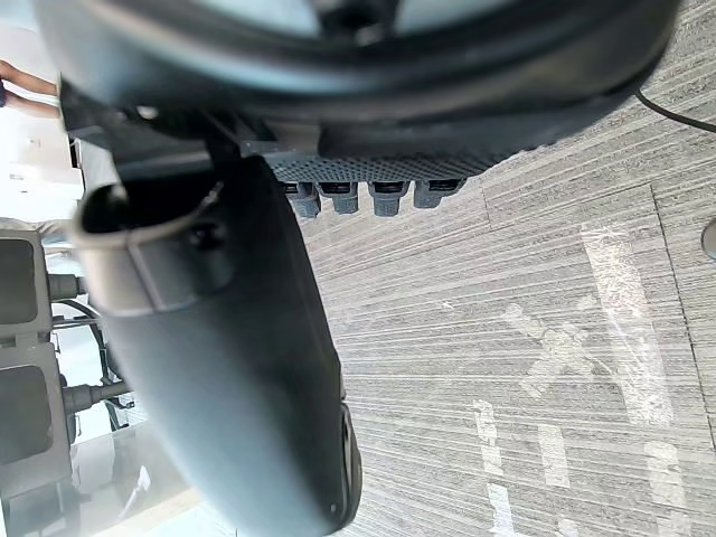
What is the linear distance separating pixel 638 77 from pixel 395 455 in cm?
94.2

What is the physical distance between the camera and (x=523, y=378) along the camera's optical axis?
2.075 ft

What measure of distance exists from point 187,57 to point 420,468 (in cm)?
92.6

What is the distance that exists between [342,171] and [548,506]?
777 millimetres

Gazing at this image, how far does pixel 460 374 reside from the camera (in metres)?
0.719

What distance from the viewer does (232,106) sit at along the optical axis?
51 mm

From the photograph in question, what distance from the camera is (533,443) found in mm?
631

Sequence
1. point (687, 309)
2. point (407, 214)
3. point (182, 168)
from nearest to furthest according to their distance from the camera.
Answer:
point (182, 168), point (687, 309), point (407, 214)

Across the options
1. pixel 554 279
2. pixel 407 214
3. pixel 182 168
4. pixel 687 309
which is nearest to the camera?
pixel 182 168

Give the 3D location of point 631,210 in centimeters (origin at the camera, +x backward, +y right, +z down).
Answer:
(-49.5, 39.5, -9.3)

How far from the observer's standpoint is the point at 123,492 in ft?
3.142

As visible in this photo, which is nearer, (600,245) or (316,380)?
(316,380)

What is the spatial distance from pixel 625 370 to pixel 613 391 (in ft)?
0.131

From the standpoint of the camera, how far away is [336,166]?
0.083m

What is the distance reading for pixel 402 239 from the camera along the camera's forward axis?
2.572ft

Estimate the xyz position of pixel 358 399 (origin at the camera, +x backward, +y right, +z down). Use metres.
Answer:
(-0.937, -0.012, 0.348)

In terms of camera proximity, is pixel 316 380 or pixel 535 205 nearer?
pixel 316 380

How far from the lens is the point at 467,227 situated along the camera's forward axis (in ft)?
2.211

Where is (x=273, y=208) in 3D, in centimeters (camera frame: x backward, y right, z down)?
(-6.0, -1.6, -1.2)

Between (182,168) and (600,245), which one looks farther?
(600,245)

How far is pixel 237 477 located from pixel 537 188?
0.635m

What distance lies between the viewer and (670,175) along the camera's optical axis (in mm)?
460

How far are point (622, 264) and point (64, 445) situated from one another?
130.3cm
